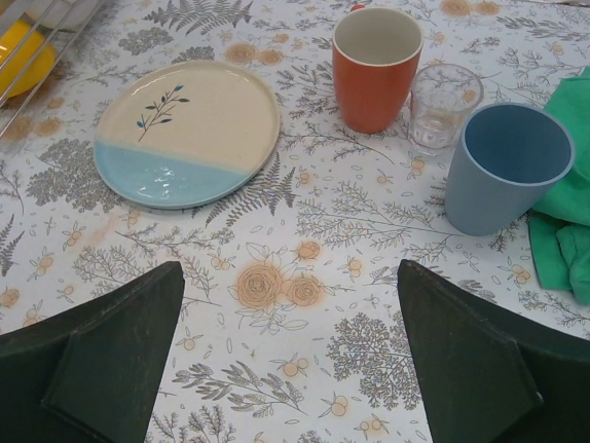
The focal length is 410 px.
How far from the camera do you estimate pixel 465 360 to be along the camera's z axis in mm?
90

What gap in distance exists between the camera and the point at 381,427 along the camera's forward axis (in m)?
0.30

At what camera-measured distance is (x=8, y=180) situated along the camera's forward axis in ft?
1.45

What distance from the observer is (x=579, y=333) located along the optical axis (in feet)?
1.06

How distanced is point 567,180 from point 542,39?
250 millimetres

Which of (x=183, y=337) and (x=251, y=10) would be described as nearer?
(x=183, y=337)

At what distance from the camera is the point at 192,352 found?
340 millimetres

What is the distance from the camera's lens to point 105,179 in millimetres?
417

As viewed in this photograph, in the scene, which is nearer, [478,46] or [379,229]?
[379,229]

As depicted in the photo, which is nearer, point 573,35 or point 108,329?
point 108,329

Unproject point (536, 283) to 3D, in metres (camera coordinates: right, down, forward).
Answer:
(0.208, 0.053, 0.346)

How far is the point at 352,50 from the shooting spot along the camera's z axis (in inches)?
15.53

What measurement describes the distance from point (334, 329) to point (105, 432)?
0.27 meters

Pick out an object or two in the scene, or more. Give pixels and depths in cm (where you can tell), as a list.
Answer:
- cream-and-blue plate (185,132): 45.1 cm
- green cloth (581,193): 33.0 cm
- orange mug (375,65)
- clear glass (440,106)
- blue cup (504,168): 35.2 cm
- floral tablecloth (272,378): 32.6 cm

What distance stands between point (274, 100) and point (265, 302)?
23.2cm

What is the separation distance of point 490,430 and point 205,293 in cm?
31.0

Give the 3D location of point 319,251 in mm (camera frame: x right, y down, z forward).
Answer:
(22, 28, 376)

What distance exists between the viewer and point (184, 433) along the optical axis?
12.24 inches
